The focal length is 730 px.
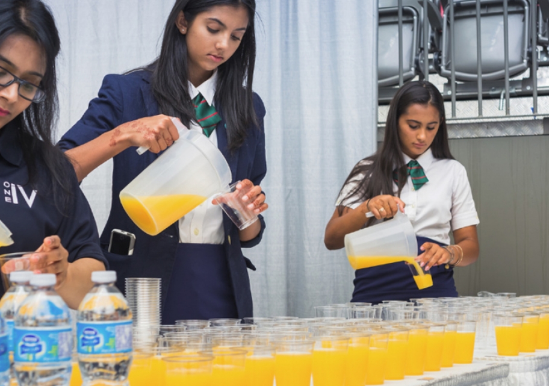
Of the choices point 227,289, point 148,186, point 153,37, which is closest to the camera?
point 148,186

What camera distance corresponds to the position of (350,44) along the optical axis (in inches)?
148

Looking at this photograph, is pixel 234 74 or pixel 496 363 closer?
pixel 496 363

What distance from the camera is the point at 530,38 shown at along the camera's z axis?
4.54 metres

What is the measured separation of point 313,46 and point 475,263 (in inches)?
58.2

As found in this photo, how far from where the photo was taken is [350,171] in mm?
3784

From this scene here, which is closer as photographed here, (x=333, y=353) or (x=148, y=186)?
(x=333, y=353)

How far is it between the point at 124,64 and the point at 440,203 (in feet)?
6.95

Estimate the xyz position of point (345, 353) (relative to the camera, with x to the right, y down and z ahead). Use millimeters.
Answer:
(134, 305, 1393)

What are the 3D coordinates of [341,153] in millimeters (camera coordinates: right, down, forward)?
(343, -202, 3787)

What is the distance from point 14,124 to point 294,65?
94.6 inches

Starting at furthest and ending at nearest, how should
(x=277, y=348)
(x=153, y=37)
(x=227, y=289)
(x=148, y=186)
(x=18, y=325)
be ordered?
(x=153, y=37)
(x=227, y=289)
(x=148, y=186)
(x=277, y=348)
(x=18, y=325)

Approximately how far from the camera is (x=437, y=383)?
1.56m

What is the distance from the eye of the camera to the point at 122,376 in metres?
1.02

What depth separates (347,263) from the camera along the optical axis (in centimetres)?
372

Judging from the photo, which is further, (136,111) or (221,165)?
(136,111)

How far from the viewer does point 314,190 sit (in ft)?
12.4

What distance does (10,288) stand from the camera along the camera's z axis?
1134 mm

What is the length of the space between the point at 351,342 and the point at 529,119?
2.91 m

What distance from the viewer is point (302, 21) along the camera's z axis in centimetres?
383

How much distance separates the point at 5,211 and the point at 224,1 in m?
0.88

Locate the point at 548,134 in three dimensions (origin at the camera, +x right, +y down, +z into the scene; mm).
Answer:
(1457, -311, 3924)

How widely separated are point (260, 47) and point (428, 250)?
174 centimetres
